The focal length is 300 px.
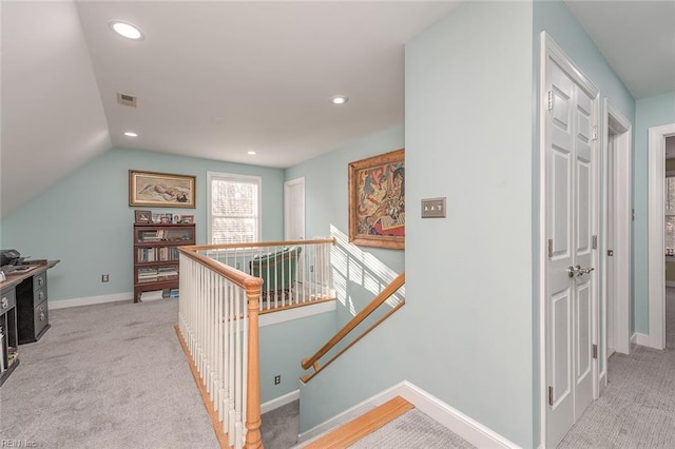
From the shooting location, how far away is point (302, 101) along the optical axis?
3004mm

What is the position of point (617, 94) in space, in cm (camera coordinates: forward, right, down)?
(236, 218, -101)

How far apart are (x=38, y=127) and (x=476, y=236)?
11.2 ft

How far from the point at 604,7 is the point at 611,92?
820 millimetres

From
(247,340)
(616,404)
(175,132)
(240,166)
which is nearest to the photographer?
(247,340)

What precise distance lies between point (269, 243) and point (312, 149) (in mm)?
1712

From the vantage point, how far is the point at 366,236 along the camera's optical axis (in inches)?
167

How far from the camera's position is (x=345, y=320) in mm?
4312

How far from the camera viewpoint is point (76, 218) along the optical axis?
14.5 feet

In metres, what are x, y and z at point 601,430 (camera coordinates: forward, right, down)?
(1.66, 1.45, 1.13)

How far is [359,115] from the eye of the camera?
11.2 feet

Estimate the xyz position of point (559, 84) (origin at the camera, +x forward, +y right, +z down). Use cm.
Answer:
(160, 117, -74)

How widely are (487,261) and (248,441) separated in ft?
4.78

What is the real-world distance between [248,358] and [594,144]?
241cm

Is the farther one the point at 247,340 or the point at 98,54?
the point at 98,54

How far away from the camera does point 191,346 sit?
2646 millimetres

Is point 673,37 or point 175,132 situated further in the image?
point 175,132

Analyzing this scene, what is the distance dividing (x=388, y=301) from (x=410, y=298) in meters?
1.80

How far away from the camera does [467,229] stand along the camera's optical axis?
1.63 meters

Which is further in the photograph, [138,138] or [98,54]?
[138,138]

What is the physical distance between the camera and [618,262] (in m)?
2.65

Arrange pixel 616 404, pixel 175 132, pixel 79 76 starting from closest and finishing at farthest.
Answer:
pixel 616 404, pixel 79 76, pixel 175 132

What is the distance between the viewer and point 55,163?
347cm
